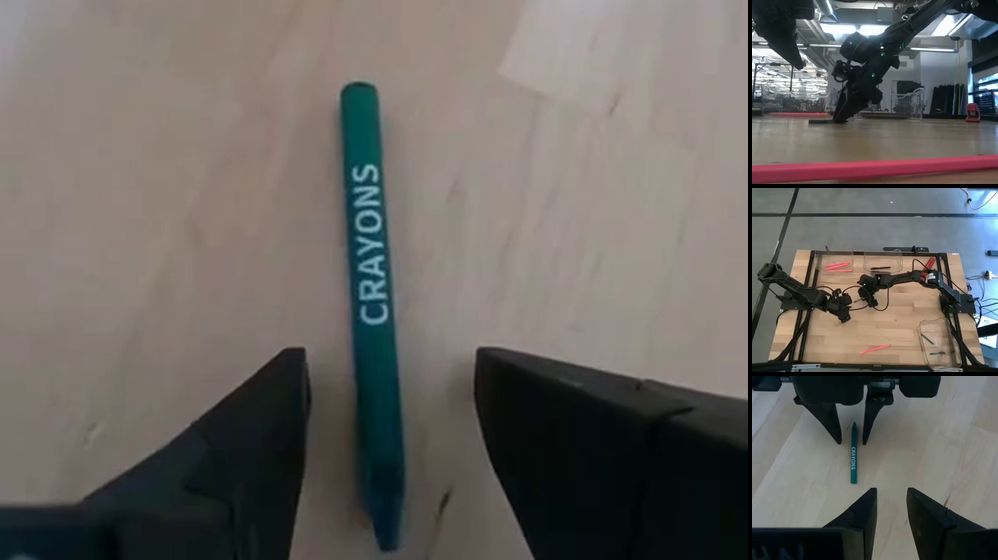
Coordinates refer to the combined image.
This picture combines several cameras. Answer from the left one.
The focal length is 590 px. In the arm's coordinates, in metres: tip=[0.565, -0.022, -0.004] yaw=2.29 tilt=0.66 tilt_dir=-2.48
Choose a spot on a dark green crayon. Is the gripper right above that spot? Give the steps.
Dark green crayon: at (372, 283)
Spot straight below the gripper: (401, 378)
Offset right in the picture ~ -0.006 m
Offset up in the picture ~ 0.017 m
Picture right, in the arm's axes = (cos(yaw), sin(yaw)) = (cos(2.29), sin(2.29)) = (-0.659, 0.752)
Picture up, in the arm's axes = (-sin(yaw), cos(yaw)) = (-0.752, -0.659)
Move = offset right * picture right + offset up * picture up = -0.006 * (-0.659, 0.752) + 0.017 * (-0.752, -0.659) = (-0.009, -0.016) m
Goal = tip + move = (0.565, -0.022) + (-0.009, -0.016) = (0.556, -0.038) m
Length of the move = sqrt((-0.009)**2 + (-0.016)**2) = 0.018 m
Lined up (within 0.02 m)? 0.018 < 0.02, so yes
